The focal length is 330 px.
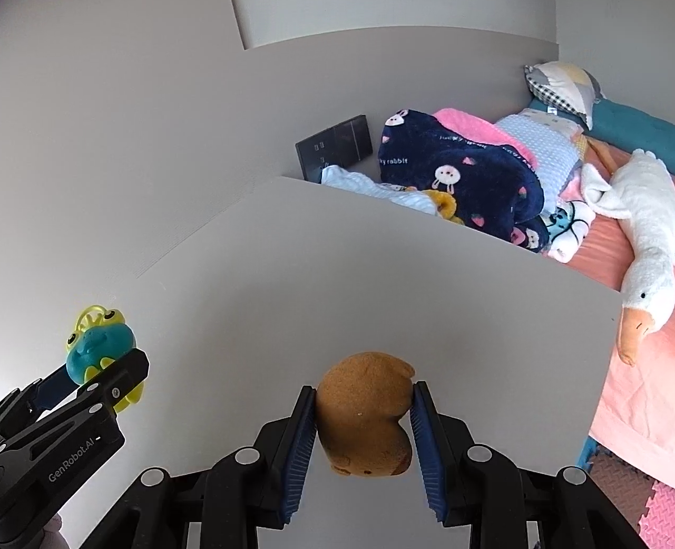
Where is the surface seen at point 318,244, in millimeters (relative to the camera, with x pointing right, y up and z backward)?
(-20, 31, -341)

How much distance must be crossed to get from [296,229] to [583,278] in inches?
12.20

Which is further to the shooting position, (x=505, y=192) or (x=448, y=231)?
(x=505, y=192)

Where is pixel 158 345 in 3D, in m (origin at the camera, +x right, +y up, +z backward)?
(-0.180, -0.065, -0.283)

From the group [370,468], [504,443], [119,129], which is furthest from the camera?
[119,129]

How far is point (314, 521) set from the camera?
0.149 meters

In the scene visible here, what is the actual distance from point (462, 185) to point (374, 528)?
0.457 meters

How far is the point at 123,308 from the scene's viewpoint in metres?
0.344

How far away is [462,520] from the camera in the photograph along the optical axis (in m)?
0.054

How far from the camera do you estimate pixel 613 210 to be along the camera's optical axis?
0.618 m

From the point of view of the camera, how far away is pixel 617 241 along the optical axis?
0.610 meters

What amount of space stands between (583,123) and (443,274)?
1.555 metres

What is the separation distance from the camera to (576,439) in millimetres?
145

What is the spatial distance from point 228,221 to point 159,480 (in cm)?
40.1

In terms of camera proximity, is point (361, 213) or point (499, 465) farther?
point (361, 213)

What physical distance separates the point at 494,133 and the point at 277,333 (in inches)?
21.30

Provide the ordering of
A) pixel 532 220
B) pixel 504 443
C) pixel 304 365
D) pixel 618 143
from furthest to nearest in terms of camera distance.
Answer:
pixel 618 143
pixel 532 220
pixel 304 365
pixel 504 443

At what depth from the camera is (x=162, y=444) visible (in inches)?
7.99

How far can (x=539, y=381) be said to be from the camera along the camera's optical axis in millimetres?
183

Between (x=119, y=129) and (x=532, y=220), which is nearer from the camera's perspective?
(x=119, y=129)

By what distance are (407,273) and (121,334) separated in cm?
23.1

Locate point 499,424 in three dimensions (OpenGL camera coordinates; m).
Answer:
(0.102, -0.093, -0.169)

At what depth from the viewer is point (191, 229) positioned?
1.402 feet
